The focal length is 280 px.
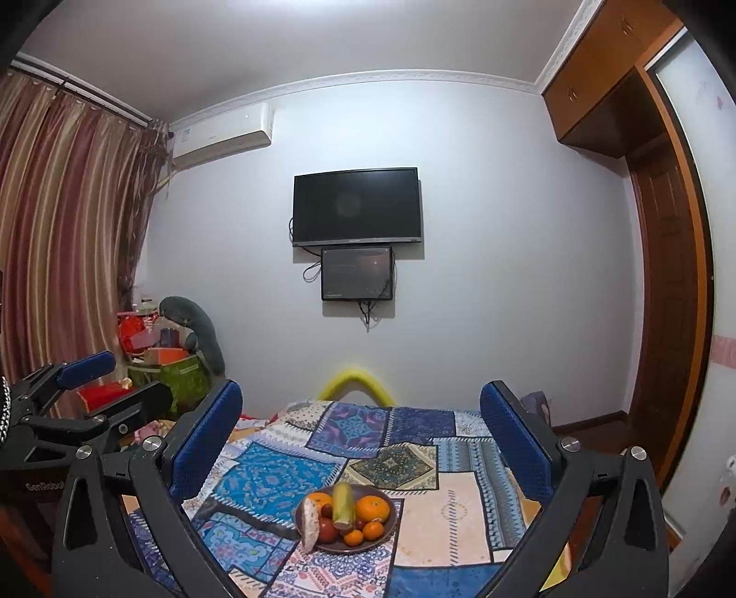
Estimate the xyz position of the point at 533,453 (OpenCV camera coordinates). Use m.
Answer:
(0.058, 0.050, 0.073)

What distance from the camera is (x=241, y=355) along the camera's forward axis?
5.561ft

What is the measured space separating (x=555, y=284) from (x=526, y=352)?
455 millimetres

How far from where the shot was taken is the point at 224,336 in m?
1.705

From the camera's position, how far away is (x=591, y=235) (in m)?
1.371

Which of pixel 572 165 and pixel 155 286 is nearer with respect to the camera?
pixel 572 165

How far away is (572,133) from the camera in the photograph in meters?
1.189

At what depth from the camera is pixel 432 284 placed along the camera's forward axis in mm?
1532

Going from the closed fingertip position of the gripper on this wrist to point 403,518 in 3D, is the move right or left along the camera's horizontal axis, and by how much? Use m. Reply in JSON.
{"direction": "right", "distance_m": 0.081}

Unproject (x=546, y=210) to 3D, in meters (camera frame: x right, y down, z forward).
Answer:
(1.151, -0.581, 1.414)

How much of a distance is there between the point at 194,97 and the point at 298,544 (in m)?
2.560

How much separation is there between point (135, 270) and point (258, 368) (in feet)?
4.114

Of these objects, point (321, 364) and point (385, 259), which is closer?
point (385, 259)

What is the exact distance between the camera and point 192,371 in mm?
1513

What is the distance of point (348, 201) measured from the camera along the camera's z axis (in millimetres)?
1502

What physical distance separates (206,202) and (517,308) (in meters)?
2.143

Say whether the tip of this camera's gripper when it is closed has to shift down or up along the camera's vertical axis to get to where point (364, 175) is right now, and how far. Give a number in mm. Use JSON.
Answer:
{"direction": "up", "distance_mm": 768}

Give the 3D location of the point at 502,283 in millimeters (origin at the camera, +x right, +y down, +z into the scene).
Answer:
(813, -124, 1477)

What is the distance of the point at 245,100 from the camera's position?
1.599 m

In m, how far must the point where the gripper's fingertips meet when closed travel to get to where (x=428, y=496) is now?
0.534

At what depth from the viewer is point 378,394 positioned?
1.577 meters

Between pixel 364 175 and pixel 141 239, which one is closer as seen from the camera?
pixel 364 175

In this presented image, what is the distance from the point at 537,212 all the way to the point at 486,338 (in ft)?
2.763

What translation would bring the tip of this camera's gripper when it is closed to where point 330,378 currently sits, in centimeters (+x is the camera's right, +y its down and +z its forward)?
(-17.6, 39.7, 150.2)

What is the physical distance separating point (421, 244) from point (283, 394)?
4.016ft
